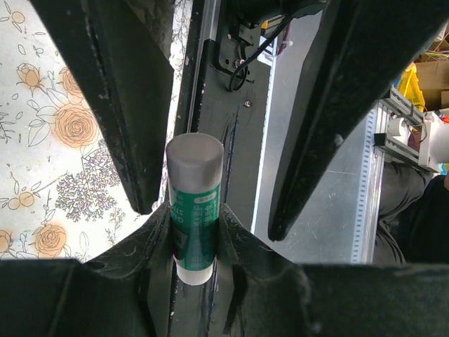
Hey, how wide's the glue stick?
18 millimetres.
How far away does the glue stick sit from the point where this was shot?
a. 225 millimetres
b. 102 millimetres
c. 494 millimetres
b.
